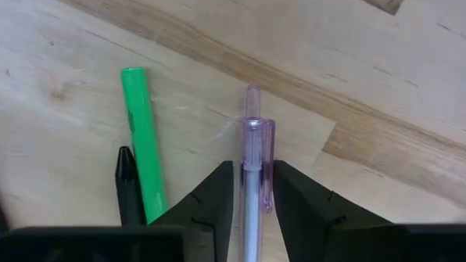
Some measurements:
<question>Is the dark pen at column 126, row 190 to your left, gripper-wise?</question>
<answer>Yep</answer>
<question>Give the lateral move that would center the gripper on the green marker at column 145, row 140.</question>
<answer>0.045 m to the left</answer>
